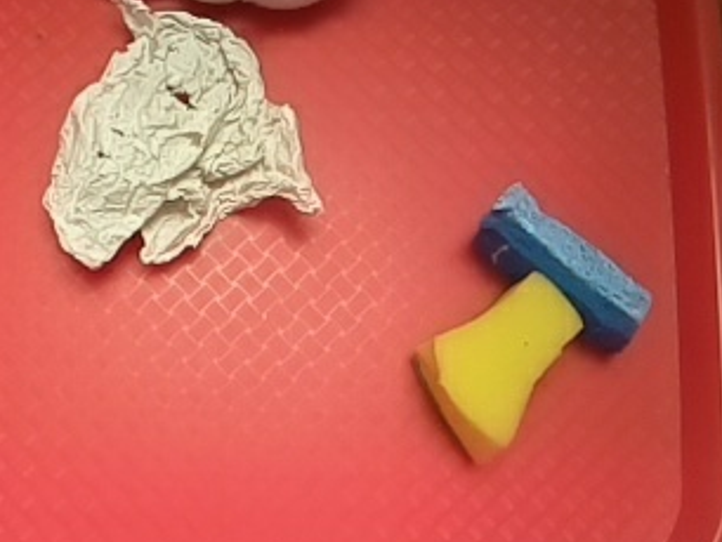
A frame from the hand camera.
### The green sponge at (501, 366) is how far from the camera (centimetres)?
27.4 cm

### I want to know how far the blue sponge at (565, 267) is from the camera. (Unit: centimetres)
28.7 cm

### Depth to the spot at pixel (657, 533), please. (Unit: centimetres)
29.5 cm

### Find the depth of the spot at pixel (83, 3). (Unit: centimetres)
30.6 cm

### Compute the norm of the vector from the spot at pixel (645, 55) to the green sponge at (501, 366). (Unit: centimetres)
15.1 cm

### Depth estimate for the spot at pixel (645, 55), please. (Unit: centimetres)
34.6 cm

